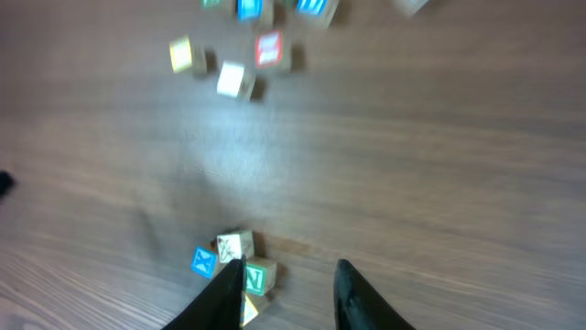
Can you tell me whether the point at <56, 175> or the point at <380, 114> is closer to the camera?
The point at <380, 114>.
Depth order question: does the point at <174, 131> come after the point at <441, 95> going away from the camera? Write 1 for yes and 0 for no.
1
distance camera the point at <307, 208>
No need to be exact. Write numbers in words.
Three hundred twenty-six millimetres.
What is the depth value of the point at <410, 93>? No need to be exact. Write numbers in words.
Two hundred ninety-three millimetres.
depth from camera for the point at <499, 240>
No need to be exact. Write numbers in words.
Two hundred sixty-one millimetres.
